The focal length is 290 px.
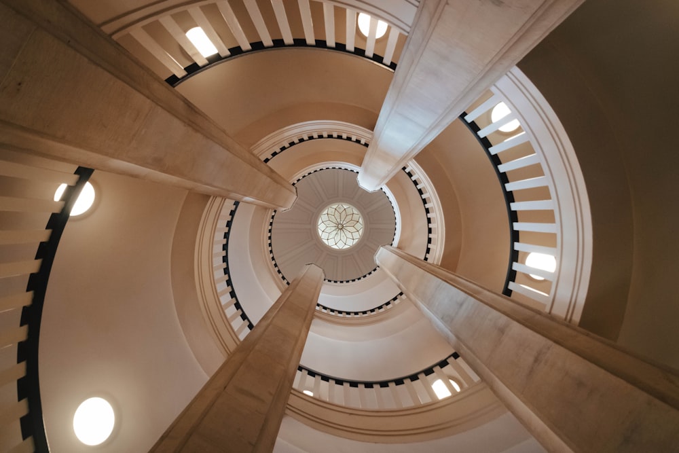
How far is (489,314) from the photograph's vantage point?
8.30ft

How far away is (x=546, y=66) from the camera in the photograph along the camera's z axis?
8.70 feet

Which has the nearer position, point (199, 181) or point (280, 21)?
point (199, 181)

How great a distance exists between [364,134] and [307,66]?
1.60 m

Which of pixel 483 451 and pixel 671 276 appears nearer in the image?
pixel 671 276

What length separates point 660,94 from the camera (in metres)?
2.46

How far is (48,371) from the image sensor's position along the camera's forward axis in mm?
3293

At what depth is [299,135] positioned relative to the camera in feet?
19.3

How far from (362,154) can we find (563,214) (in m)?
5.65

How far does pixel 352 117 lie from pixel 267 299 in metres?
5.93

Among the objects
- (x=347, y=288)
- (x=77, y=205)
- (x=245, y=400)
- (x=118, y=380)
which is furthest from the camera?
(x=347, y=288)

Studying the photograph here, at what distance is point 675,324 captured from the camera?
265 centimetres

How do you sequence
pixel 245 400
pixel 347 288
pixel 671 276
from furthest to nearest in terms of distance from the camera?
pixel 347 288, pixel 671 276, pixel 245 400

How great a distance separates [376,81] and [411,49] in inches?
97.6

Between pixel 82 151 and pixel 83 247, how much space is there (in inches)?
106

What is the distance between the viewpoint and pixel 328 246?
47.6 ft

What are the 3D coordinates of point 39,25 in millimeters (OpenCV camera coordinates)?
(-1310, -877, 1286)

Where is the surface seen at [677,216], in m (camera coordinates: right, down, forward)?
(2.95, -0.09, 2.57)

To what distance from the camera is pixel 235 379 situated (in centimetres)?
197

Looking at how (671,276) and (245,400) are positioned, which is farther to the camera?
(671,276)

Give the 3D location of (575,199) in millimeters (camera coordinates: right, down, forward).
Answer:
(2282, -263, 2852)

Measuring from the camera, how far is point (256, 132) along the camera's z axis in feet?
17.7

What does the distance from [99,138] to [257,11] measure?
2331mm
